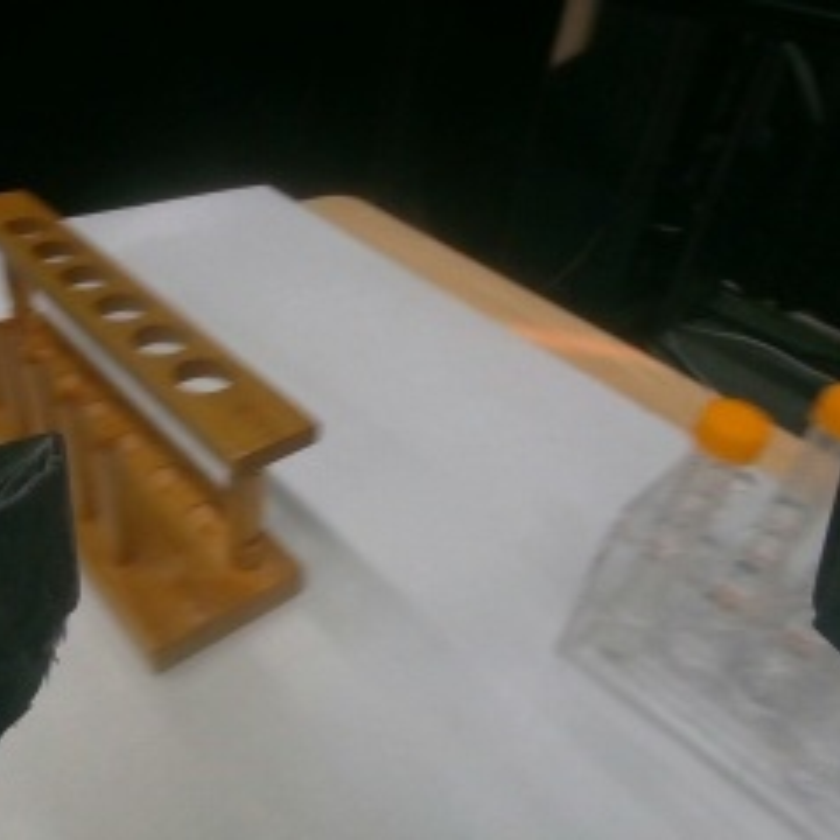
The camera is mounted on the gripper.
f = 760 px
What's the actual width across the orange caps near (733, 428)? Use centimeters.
2.1 centimetres
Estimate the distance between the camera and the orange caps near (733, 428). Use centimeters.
22.6 centimetres
